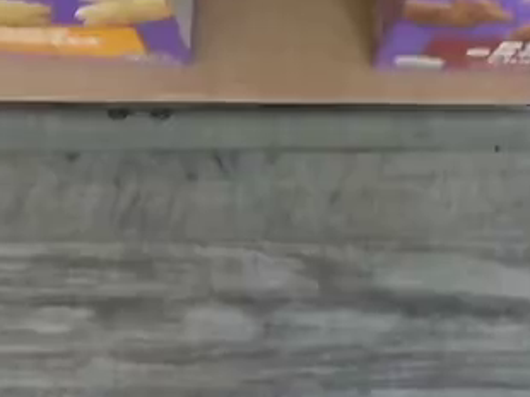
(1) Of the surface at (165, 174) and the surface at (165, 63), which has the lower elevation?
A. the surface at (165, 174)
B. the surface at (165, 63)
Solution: A. the surface at (165, 174)
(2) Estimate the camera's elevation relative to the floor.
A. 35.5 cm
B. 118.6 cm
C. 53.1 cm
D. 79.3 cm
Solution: C. 53.1 cm
